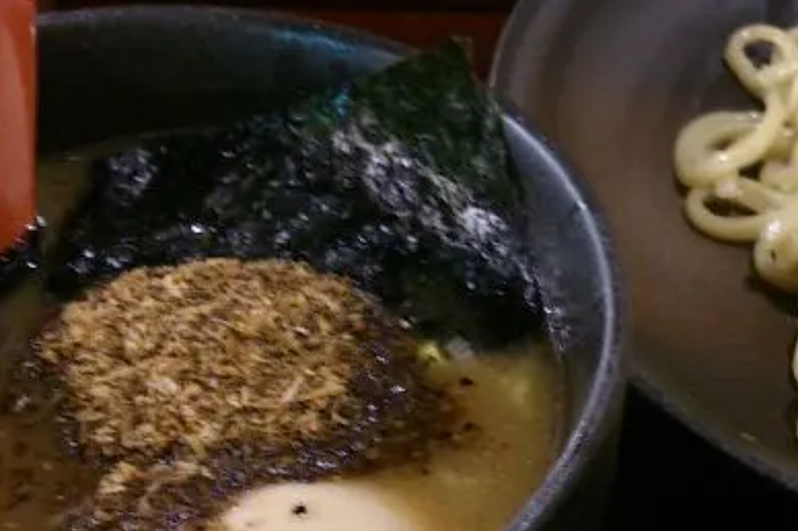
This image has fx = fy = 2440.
viewer distance to the ground sesame powder ... 378 mm.
dist the ground sesame powder at (225, 396) to the sheet of nori seaweed at (332, 200) ... 40 mm.
